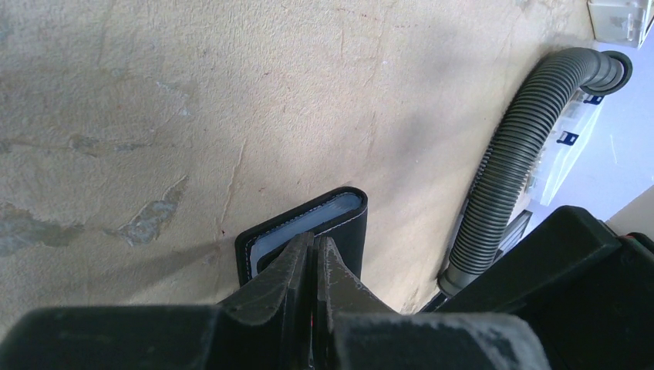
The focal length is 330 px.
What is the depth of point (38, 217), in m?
0.092
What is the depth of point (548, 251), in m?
0.128
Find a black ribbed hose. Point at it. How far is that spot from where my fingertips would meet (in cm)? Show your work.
Where the fingertips would meet: at (314, 241), depth: about 14.8 cm
Black ribbed hose: at (580, 67), depth: about 35.3 cm
Forward = object depth - fingertip depth = 35.3 - 14.8 = 20.5 cm
Right of the fingertips: about 27.4 cm
Down from the fingertips: about -15.2 cm
Total distance = sqrt(forward^2 + right^2 + down^2) = sqrt(20.5^2 + 27.4^2 + (-15.2)^2) = 37.4 cm
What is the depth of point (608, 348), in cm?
11.5
